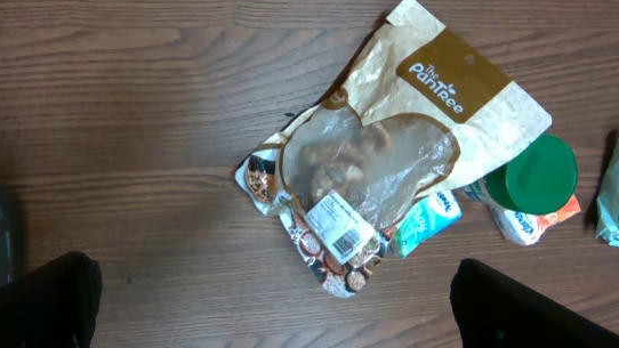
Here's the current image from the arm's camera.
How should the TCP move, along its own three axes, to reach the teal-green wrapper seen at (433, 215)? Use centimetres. 14.4 centimetres right, 13.2 centimetres down and 20.1 centimetres forward
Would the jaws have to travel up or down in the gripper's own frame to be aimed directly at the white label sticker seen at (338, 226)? down
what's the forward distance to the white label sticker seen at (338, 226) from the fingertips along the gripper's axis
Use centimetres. around 16.4 centimetres
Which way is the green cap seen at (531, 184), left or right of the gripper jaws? right
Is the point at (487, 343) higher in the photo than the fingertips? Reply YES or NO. NO
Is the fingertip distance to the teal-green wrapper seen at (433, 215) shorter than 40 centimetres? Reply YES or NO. YES
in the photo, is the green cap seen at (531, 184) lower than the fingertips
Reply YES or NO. NO
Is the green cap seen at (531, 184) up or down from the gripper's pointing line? down
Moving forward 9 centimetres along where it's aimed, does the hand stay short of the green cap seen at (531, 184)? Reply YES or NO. YES
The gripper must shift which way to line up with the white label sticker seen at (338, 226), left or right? right
